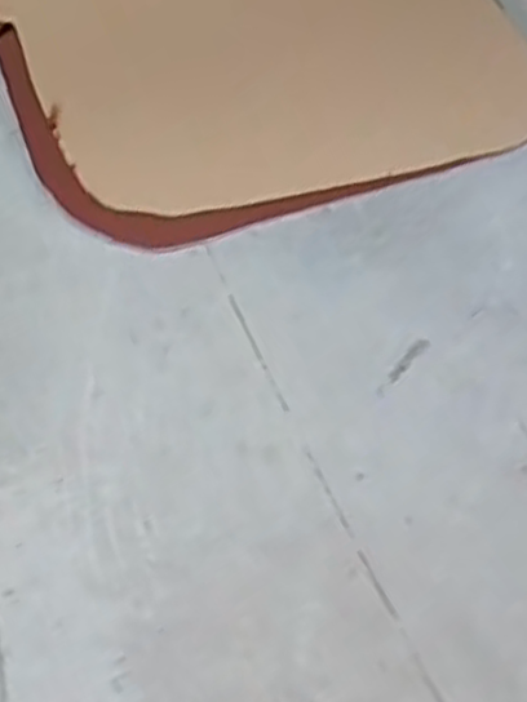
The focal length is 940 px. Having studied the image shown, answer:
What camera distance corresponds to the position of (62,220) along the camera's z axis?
0.436 m

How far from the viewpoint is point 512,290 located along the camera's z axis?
0.407m

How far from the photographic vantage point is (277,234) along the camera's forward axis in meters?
0.435

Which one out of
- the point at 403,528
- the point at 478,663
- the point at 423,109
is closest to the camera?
the point at 478,663

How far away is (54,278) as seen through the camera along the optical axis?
1.373 ft

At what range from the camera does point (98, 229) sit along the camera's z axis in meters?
0.434

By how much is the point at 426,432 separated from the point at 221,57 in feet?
1.037

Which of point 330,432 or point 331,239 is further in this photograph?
point 331,239

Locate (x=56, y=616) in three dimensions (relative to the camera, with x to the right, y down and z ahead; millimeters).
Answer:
(-71, 92, 330)

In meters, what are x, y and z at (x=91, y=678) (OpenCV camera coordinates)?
(-0.057, 0.108, 0.315)

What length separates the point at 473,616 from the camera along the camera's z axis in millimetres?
313

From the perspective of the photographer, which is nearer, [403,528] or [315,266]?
[403,528]

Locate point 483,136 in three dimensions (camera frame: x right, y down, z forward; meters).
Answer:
(0.120, -0.117, 0.504)

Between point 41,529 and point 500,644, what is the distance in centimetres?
16.9

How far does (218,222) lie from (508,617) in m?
0.224

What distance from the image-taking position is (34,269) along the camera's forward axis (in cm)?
42.1

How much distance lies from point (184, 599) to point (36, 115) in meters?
0.262

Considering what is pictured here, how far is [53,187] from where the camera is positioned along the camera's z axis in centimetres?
44.7

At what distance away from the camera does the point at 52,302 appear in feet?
1.351

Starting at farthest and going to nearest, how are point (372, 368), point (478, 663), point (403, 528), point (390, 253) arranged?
1. point (390, 253)
2. point (372, 368)
3. point (403, 528)
4. point (478, 663)

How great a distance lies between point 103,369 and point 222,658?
0.134 m

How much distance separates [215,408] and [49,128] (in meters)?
0.179

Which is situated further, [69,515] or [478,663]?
[69,515]
